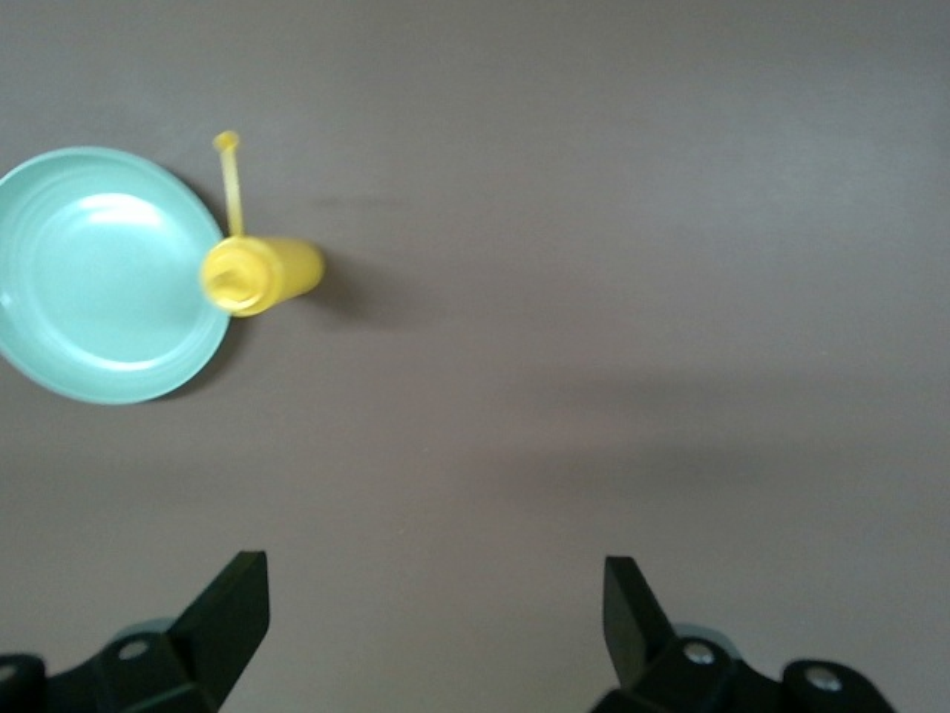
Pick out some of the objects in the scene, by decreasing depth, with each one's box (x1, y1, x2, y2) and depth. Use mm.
- turquoise plate: [0, 147, 229, 404], 469 mm
- yellow plastic bottle: [200, 131, 325, 316], 334 mm

